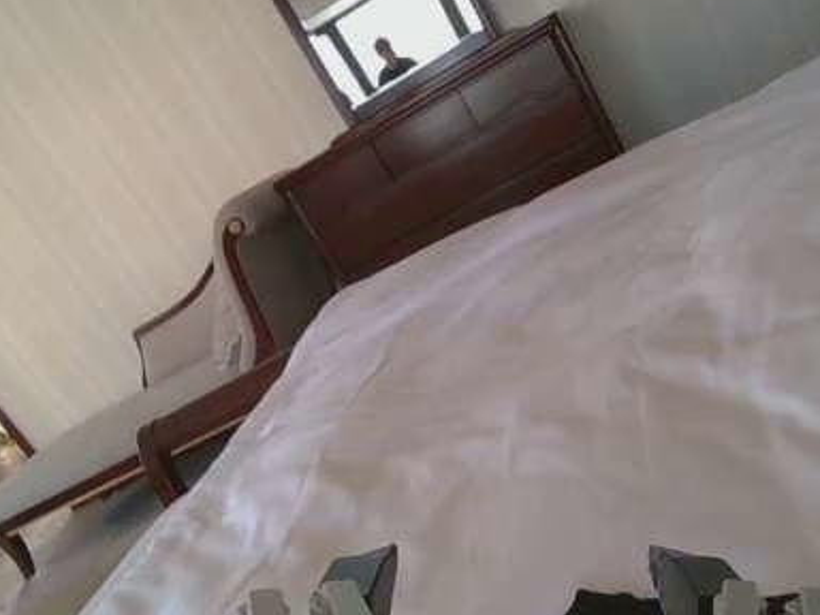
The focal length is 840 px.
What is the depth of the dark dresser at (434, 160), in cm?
299.1
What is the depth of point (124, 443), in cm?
327.2
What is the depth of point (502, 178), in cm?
293.4
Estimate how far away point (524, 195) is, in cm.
294.9
